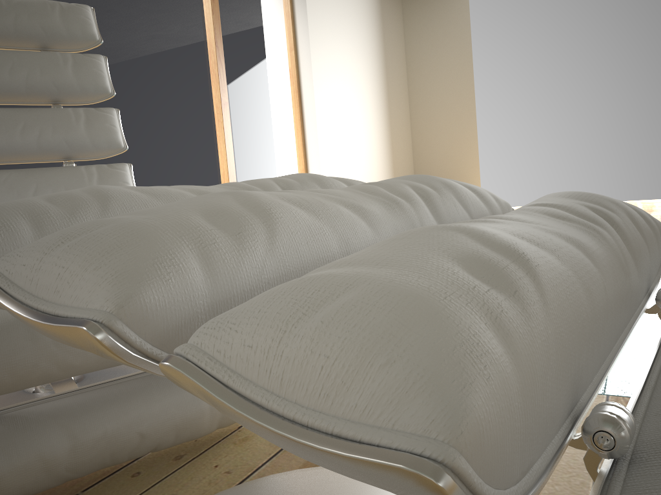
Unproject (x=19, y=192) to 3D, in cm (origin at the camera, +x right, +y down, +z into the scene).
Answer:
(-70, -9, 129)

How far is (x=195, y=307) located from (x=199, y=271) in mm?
20

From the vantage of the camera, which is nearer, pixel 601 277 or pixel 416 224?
pixel 601 277

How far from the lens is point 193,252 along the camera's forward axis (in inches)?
11.8

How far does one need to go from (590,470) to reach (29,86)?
1500mm

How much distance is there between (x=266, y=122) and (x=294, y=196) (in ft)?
12.9

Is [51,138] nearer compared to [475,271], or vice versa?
[475,271]

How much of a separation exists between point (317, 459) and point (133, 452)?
0.79 metres

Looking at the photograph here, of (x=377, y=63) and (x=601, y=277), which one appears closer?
(x=601, y=277)

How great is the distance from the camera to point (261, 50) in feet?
13.8

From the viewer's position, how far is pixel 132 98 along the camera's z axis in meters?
3.14

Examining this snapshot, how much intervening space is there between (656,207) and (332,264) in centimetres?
498

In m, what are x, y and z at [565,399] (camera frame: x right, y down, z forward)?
(0.10, 0.08, 0.26)

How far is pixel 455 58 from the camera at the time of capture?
6.09 metres

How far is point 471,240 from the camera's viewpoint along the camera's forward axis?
28 centimetres

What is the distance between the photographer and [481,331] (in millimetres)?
203

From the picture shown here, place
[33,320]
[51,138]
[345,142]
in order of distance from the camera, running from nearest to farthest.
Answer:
[33,320], [51,138], [345,142]

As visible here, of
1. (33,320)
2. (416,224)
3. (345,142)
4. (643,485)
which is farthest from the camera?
(345,142)

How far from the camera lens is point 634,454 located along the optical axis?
0.87 feet

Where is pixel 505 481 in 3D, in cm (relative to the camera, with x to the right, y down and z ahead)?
(6, 8, 19)

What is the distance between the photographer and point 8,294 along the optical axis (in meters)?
0.29

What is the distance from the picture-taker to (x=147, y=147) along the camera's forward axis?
3.22 m

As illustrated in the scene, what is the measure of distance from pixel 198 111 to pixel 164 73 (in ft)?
1.09
